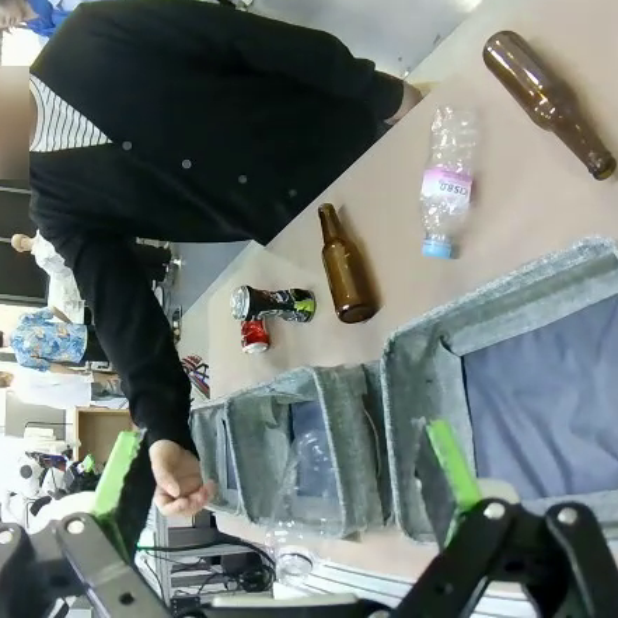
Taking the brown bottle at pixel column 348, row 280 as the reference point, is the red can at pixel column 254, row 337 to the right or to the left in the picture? left
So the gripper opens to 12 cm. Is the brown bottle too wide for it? nope
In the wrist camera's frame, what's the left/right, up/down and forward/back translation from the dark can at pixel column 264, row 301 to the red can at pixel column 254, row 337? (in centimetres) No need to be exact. left: 2 cm, down: 7 cm, forward: 13 cm
